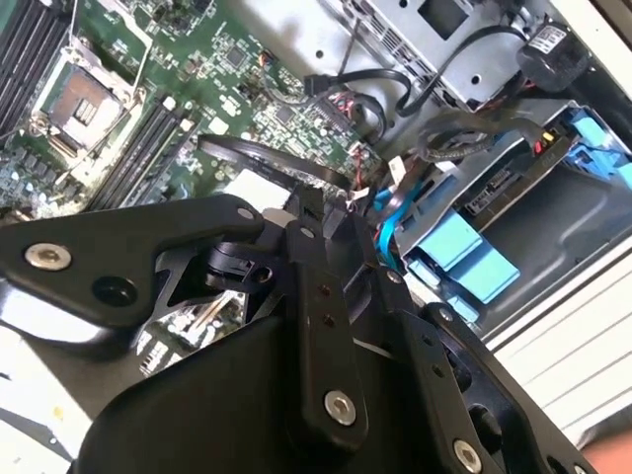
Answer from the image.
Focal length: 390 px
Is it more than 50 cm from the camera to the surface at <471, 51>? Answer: Nope
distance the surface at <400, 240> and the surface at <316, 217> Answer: 11.8 cm
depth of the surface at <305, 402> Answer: 6.2 cm
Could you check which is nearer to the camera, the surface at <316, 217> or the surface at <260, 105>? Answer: The surface at <316, 217>
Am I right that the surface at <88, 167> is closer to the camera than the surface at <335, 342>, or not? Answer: Nope
